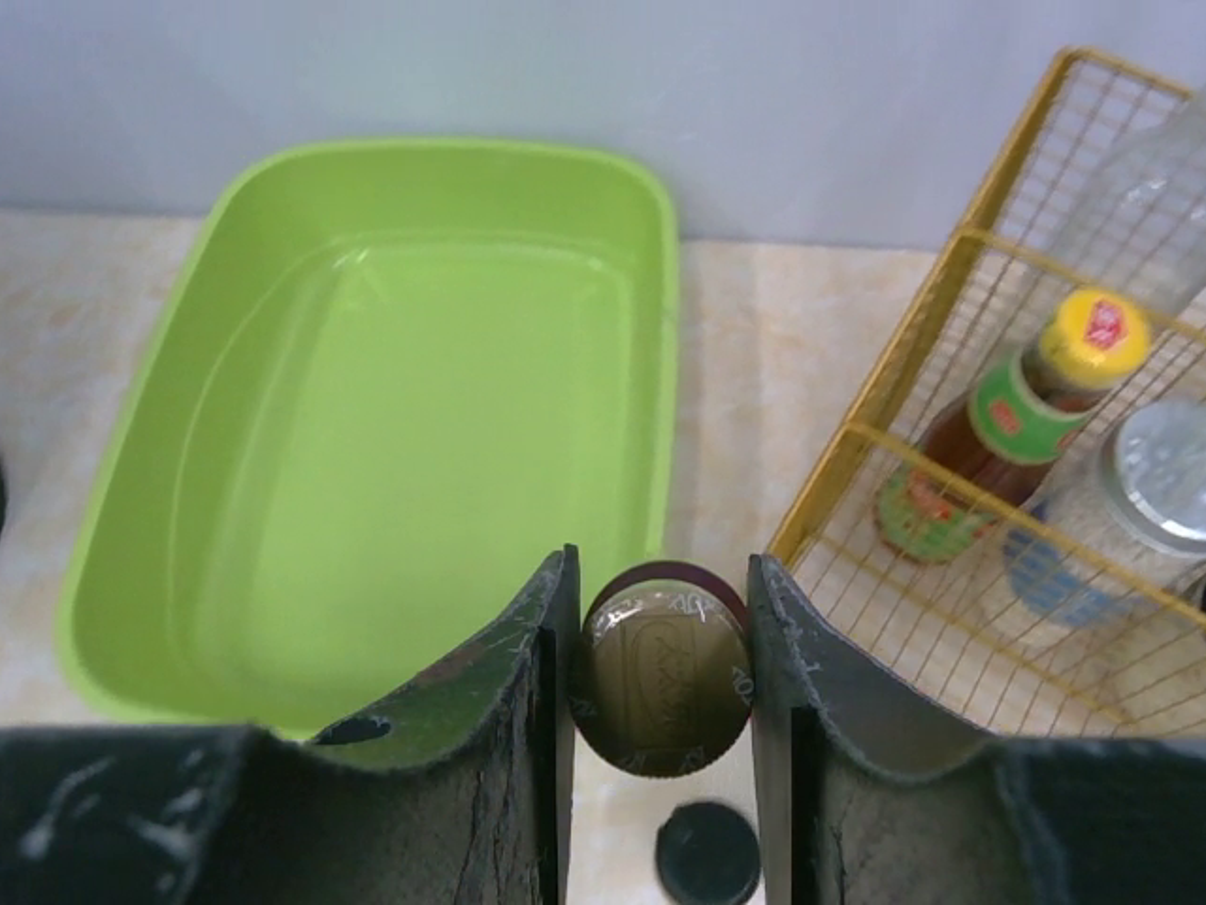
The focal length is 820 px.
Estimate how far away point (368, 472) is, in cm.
48.6
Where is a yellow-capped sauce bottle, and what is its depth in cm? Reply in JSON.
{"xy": [999, 434], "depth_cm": 31.1}
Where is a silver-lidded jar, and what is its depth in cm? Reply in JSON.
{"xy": [1159, 504], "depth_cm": 28.5}
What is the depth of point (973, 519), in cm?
35.8
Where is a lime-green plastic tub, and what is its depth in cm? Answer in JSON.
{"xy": [394, 428], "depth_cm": 50.0}
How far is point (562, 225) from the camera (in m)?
0.541
